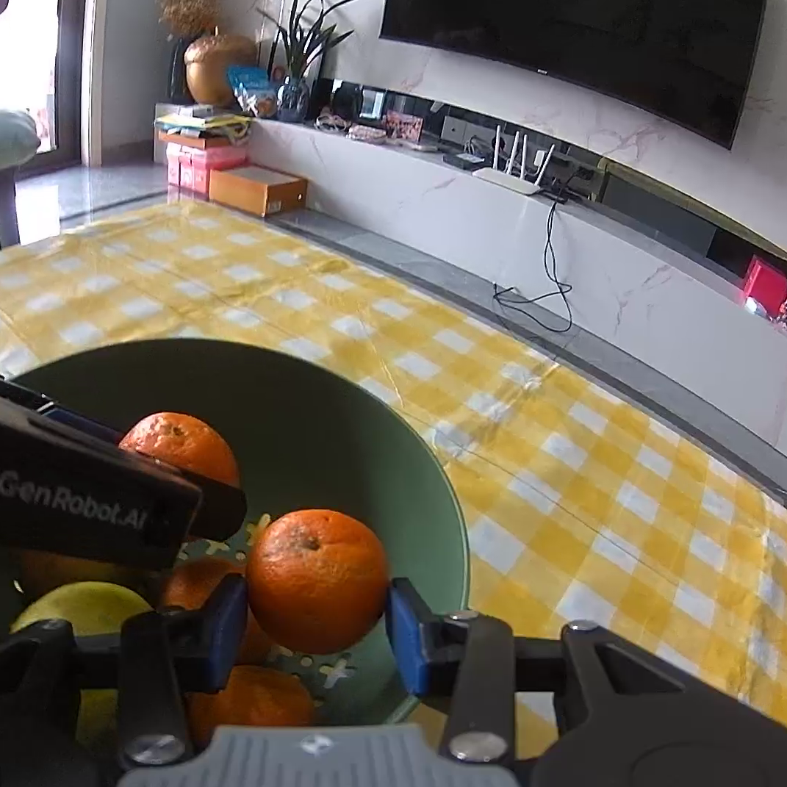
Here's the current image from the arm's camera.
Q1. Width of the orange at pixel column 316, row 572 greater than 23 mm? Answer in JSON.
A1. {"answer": true}

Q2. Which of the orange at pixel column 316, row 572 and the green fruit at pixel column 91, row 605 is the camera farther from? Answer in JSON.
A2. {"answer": "green fruit"}

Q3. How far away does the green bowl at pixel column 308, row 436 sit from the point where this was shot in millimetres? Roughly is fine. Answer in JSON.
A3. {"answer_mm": 247}

